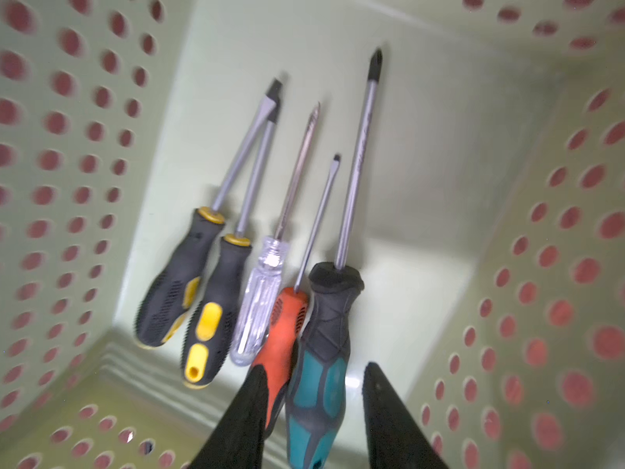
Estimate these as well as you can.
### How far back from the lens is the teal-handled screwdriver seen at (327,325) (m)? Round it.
0.14

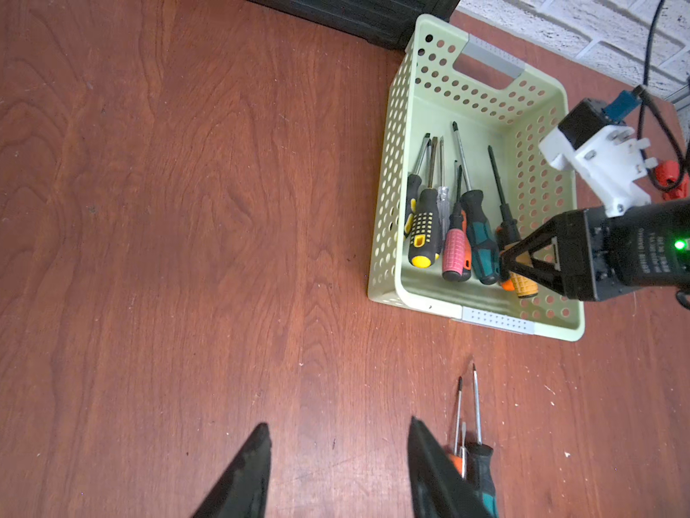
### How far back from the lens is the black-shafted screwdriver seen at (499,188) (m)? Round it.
0.40

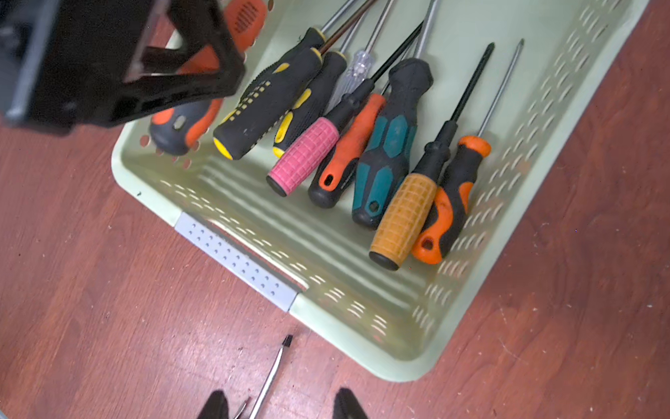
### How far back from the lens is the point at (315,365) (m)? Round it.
0.24

